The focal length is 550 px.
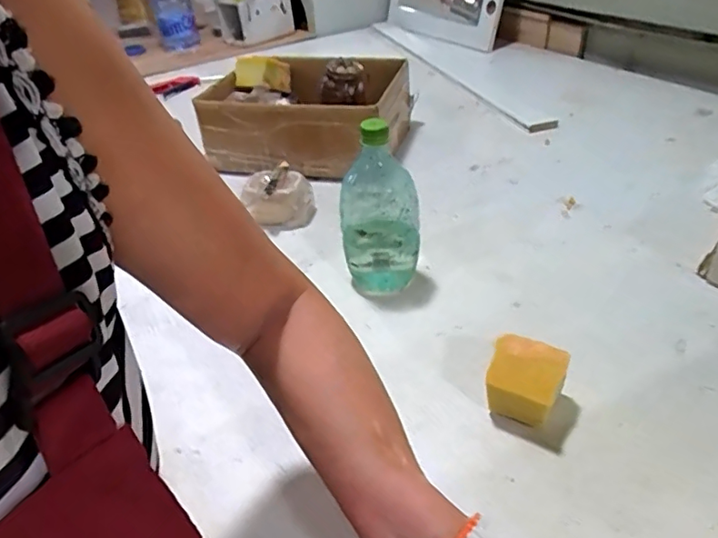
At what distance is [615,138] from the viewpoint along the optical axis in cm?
98.6

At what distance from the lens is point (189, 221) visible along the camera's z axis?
0.934 feet

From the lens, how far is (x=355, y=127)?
84.2 centimetres

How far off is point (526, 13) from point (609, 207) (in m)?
0.844

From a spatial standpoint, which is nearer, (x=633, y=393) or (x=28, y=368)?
(x=28, y=368)

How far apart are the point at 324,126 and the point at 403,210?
32.4 cm

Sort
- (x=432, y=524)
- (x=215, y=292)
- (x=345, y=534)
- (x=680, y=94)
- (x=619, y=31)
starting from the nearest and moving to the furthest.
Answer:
(x=432, y=524) < (x=215, y=292) < (x=345, y=534) < (x=680, y=94) < (x=619, y=31)

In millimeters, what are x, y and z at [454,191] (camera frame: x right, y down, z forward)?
(149, -121, 856)

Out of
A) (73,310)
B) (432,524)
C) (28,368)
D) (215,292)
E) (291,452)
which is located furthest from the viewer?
(291,452)

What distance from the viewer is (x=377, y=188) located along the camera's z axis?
2.031 feet

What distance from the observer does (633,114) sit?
1015 millimetres

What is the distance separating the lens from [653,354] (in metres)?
0.570

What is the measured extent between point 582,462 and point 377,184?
34.3 centimetres

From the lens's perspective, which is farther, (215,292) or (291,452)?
(291,452)

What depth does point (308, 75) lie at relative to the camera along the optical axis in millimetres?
1049

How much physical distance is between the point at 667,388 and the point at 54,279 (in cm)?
54.4

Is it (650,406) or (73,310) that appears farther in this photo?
(650,406)

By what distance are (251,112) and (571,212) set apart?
0.557m

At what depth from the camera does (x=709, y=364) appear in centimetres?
54.7

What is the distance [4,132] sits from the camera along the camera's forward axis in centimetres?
19.3

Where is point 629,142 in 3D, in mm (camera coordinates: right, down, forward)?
(473, -222, 964)

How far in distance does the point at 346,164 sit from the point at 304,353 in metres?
0.562

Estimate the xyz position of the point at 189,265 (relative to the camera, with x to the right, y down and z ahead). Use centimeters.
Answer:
(-9.3, -0.2, 30.2)
